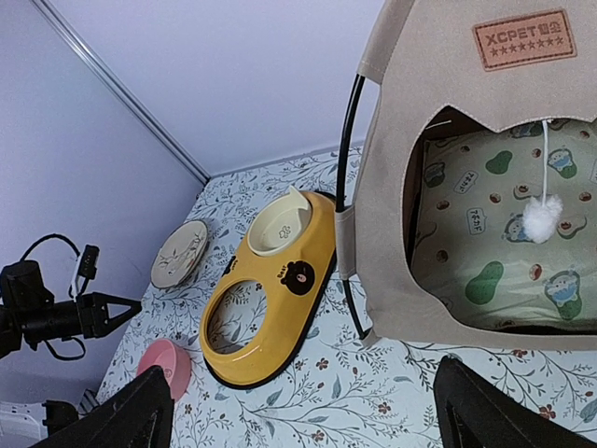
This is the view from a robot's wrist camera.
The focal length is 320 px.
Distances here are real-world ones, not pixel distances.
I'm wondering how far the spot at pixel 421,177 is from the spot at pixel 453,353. 10.5 inches
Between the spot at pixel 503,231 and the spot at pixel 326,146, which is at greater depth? the spot at pixel 326,146
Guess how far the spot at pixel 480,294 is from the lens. 12.2 inches
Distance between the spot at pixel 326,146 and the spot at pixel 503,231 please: 17.9 inches
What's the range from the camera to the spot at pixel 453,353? 12.0 inches
